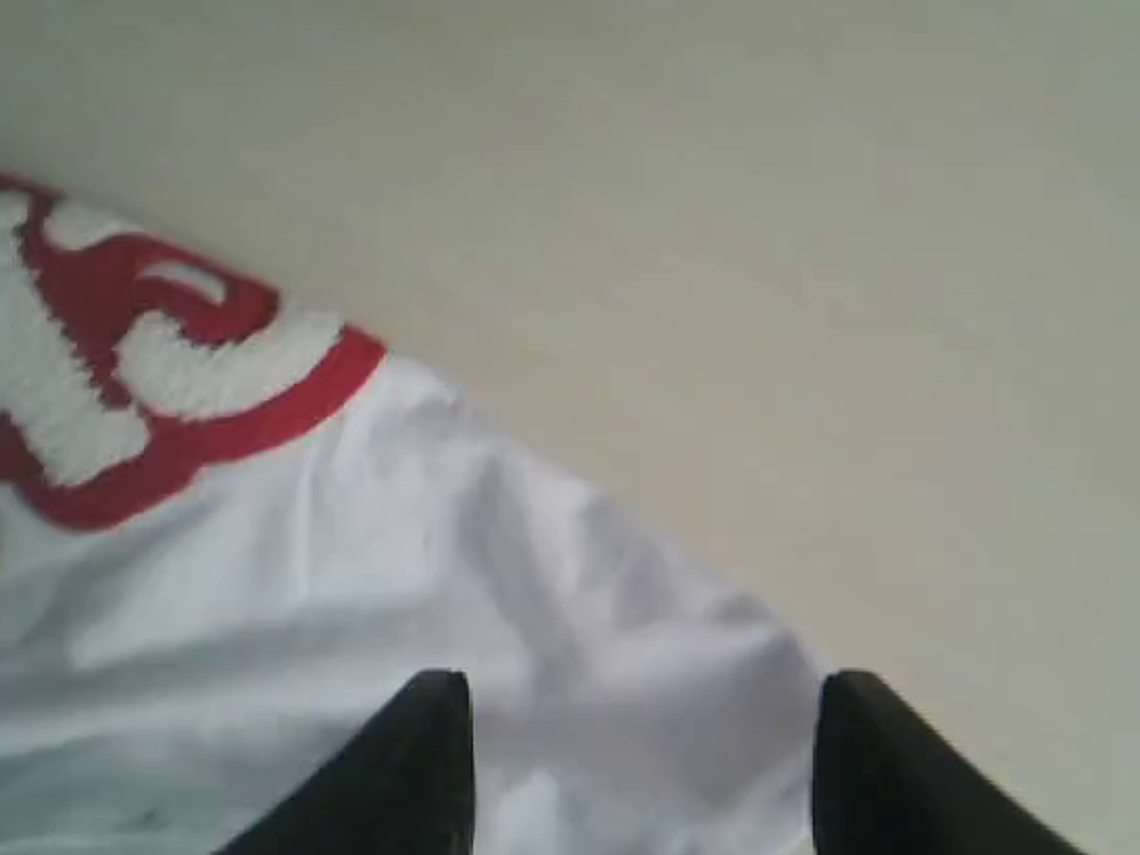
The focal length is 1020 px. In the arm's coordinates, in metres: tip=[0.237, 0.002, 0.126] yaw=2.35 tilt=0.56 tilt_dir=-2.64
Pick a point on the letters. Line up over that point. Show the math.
Letters: pixel (124, 376)
Where the gripper would land: (536, 688)
Error right in the picture ≈ -0.102 m
Error up in the picture ≈ 0.072 m
Picture right, in the arm's axes = (cos(yaw), sin(yaw)) = (cos(2.35), sin(2.35)) = (-0.703, 0.711)
Picture up, in the arm's axes = (-sin(yaw), cos(yaw)) = (-0.711, -0.703)
Move = error right * picture right + error up * picture up = -0.102 * (-0.703, 0.711) + 0.072 * (-0.711, -0.703) = (0.021, -0.123) m
Goal = tip + move = (0.237, 0.002) + (0.021, -0.123) = (0.258, -0.121) m
Distance to move = sqrt(0.021^2 + (-0.123)^2) = 0.125 m
Lined up already (within 0.02 m)? 0.125 >= 0.02, so no
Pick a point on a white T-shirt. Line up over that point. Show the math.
White T-shirt: pixel (605, 691)
Where the gripper would land: (536, 688)
Error right in the picture ≈ 0.017 m
Error up in the picture ≈ 0.000 m
Picture right, in the arm's axes = (cos(yaw), sin(yaw)) = (cos(2.35), sin(2.35)) = (-0.703, 0.711)
Picture up, in the arm's axes = (-sin(yaw), cos(yaw)) = (-0.711, -0.703)
Move = error right * picture right + error up * picture up = 0.017 * (-0.703, 0.711) + 0.000 * (-0.711, -0.703) = (-0.012, 0.012) m
Goal = tip + move = (0.237, 0.002) + (-0.012, 0.012) = (0.225, 0.014) m
Distance to move = sqrt((-0.012)^2 + 0.012^2) = 0.017 m
Lined up already (within 0.02 m)? 0.017 < 0.02, so yes
